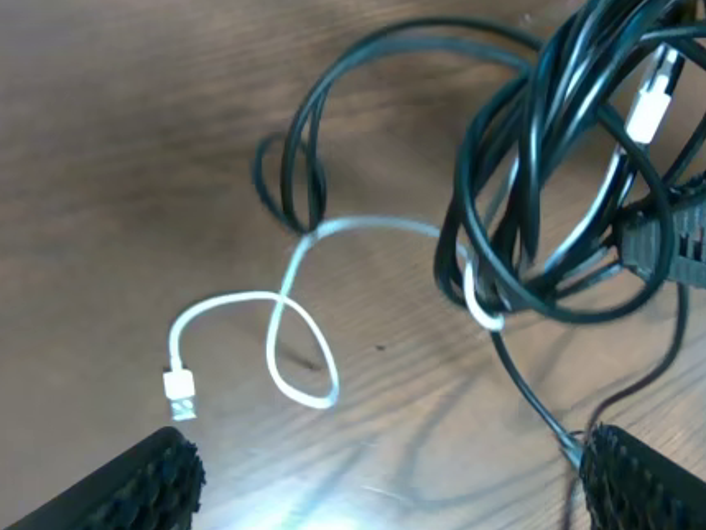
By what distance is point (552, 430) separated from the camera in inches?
14.10

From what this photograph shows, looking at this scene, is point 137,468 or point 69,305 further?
point 69,305

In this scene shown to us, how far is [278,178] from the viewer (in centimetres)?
35.7

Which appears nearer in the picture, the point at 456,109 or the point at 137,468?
the point at 137,468

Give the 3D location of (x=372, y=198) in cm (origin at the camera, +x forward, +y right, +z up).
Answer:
(36.9, 1.4, 4.6)

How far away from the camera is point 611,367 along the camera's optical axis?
379 mm

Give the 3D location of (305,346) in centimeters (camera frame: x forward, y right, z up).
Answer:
(33.5, -2.9, -5.1)

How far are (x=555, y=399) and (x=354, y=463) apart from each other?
5.84 inches

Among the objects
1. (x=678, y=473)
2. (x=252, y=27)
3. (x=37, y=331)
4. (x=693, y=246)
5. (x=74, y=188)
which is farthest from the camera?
(x=252, y=27)

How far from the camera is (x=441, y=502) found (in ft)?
1.086

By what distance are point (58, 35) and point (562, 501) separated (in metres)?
0.444

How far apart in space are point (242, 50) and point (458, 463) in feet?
1.023

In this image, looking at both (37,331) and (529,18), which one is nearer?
(37,331)

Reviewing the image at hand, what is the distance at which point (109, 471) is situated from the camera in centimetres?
7.7

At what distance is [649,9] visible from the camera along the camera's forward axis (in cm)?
14.0

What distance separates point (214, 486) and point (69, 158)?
21.1cm

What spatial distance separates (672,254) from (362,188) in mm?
222

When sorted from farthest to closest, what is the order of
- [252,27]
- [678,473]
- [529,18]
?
[529,18]
[252,27]
[678,473]

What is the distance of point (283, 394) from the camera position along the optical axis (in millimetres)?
326

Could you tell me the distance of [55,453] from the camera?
0.293 meters

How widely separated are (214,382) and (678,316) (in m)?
0.349

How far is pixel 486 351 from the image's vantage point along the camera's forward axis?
361 millimetres

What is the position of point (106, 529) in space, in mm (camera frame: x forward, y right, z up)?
(72, -32, -35)
